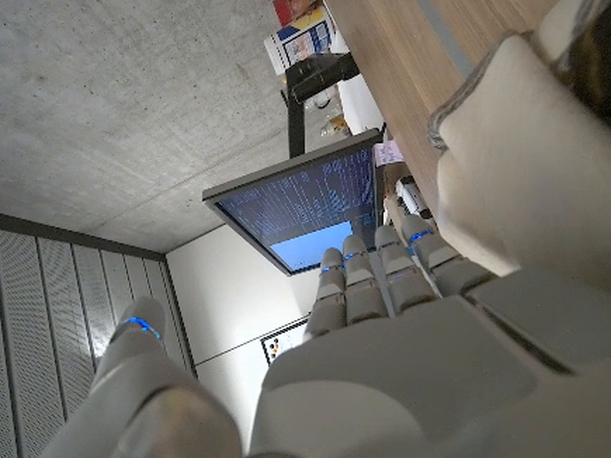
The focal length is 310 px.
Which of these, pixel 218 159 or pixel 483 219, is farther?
pixel 218 159

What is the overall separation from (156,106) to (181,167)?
44.4 centimetres

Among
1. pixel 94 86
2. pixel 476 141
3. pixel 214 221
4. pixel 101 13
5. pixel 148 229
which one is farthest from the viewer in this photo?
pixel 214 221

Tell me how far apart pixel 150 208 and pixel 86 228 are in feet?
1.238

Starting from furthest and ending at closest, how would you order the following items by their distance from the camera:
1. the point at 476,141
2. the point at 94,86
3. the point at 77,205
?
1. the point at 77,205
2. the point at 94,86
3. the point at 476,141

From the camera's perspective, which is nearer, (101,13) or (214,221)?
(101,13)

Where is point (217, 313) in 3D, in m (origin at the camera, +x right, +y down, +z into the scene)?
(-0.691, 0.609, 2.363)

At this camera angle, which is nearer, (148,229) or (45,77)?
(45,77)

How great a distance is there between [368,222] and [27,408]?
1489 millimetres

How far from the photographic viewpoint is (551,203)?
3.86 inches

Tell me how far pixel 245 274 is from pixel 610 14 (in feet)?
7.879

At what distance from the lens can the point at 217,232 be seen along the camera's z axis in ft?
8.278

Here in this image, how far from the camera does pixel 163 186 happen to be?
1.754m

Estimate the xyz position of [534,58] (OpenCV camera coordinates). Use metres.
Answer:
(0.083, -0.057, 0.119)

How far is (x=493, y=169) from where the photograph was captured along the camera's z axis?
0.410 ft

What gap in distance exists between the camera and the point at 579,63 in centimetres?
9.9

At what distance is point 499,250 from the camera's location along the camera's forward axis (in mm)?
138

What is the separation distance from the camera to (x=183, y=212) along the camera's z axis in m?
2.096

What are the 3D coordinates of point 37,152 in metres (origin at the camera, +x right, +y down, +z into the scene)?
(-1.077, -0.280, 1.216)

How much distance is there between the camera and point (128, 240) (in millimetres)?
2149

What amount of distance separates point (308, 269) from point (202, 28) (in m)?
0.852

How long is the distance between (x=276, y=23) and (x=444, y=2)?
105.7 centimetres

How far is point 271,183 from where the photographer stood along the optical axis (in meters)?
0.635
